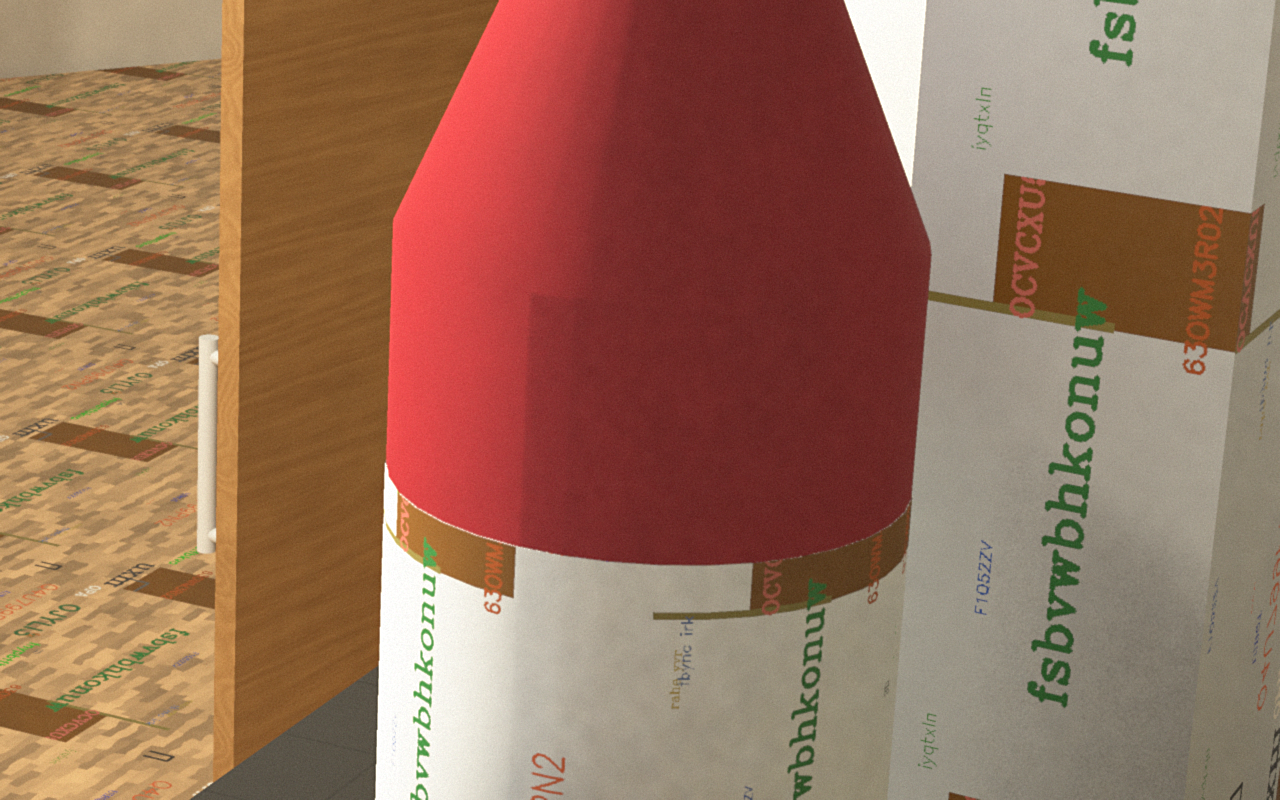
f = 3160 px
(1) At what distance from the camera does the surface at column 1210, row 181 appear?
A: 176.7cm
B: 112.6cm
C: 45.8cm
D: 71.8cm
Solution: C
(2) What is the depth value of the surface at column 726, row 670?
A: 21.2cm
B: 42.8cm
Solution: B
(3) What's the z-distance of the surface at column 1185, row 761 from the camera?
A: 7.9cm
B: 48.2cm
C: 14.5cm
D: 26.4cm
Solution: B
